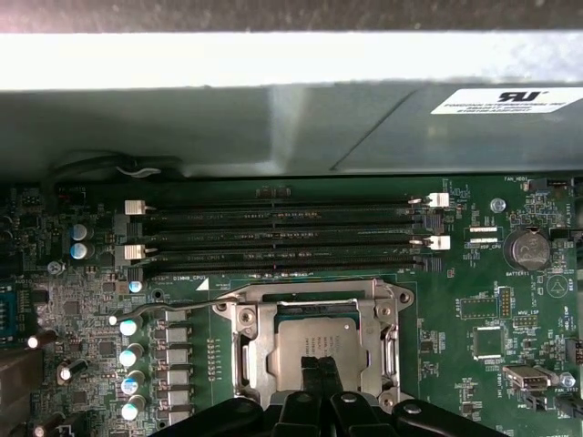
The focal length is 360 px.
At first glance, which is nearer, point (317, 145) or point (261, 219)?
point (317, 145)

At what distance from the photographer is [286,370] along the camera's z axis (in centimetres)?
17.6

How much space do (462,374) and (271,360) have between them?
0.102 m

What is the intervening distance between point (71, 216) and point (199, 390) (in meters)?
0.109

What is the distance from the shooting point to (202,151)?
0.143 metres

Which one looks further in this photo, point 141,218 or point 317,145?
point 141,218

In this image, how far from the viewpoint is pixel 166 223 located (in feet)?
0.588

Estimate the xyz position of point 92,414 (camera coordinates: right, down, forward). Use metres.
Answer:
(-0.100, 0.096, 0.179)

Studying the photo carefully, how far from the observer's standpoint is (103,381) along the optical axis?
0.589 ft

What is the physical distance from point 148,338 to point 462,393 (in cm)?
16.6

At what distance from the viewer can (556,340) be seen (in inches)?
7.57

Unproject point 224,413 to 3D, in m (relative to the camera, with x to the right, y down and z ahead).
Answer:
(-0.019, 0.054, 0.101)

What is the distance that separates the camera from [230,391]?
182 millimetres

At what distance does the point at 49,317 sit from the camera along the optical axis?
179mm

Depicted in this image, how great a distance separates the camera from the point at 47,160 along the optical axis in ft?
0.467

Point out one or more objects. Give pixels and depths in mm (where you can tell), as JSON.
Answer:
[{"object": "thin wire lever", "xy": [178, 304]}, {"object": "cpu cover", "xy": [258, 350], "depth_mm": 176}]

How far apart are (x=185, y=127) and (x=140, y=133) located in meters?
0.017
